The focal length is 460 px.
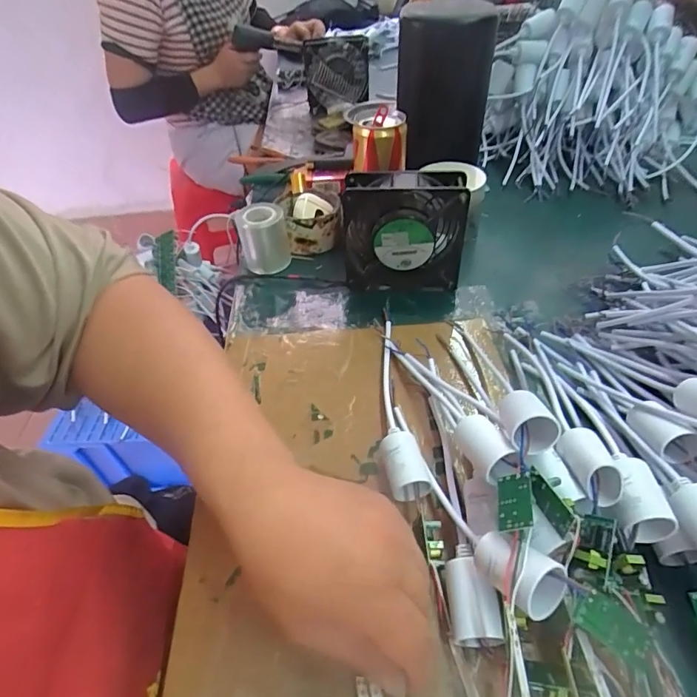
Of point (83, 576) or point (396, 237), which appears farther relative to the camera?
point (396, 237)

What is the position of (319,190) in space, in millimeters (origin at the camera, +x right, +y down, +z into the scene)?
(-37, -203, 595)

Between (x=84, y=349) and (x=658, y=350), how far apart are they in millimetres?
453

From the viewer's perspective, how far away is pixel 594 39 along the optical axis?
62.1cm

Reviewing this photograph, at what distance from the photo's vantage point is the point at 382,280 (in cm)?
51.0

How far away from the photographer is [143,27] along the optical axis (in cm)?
100.2

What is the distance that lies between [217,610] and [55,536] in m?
0.107

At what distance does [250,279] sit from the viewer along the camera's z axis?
0.541m

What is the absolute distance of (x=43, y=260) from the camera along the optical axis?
0.928 feet

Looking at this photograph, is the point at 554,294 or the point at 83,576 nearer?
the point at 83,576

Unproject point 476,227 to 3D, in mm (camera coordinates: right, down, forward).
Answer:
(162, -153, 588)

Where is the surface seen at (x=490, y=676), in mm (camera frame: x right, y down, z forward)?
(80, 185, 262)

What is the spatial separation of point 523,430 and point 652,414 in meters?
0.117

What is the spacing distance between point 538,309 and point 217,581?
0.389 meters

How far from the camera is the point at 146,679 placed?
11.16 inches

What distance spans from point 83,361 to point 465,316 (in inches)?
13.75

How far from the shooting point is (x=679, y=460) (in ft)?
1.031

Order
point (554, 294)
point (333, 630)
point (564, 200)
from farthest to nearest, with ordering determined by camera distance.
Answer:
point (564, 200) > point (554, 294) > point (333, 630)

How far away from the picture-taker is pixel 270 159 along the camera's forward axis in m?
0.740

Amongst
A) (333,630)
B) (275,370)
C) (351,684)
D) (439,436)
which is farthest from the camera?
(275,370)

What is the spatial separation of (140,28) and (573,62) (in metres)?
0.893

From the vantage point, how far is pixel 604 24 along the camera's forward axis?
23.71 inches

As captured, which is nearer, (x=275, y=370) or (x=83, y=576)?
(x=83, y=576)
